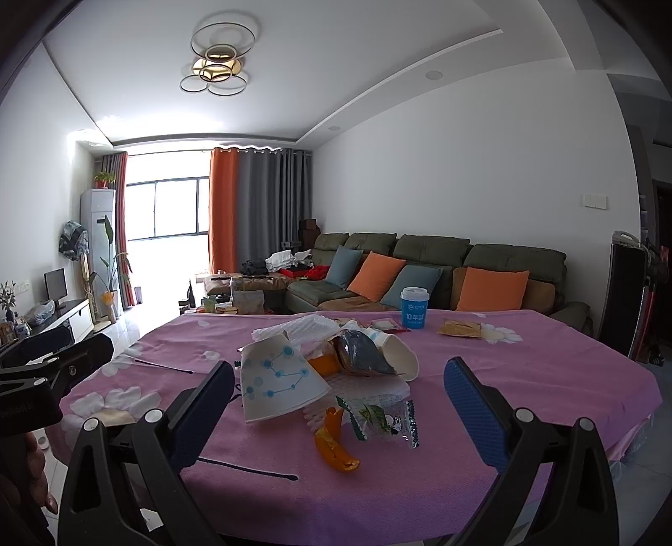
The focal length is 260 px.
farther from camera: the toppled paper cup at (279, 384) or the pink tablecloth at (524, 378)?
Answer:
The pink tablecloth.
What is the range offset of pixel (228, 190) behind the orange peel at (334, 441)? Report lengths in cm.
Answer:
Approx. 317.6 centimeters.
how far away is pixel (229, 457) from the camera in this shot
Report lengths in cm.
Answer:
Approx. 17.7 centimeters.
If I'm looking through this camera, how far away is pixel (129, 393)? Report lengths in cm.
Answer:
Approx. 22.8 centimeters.
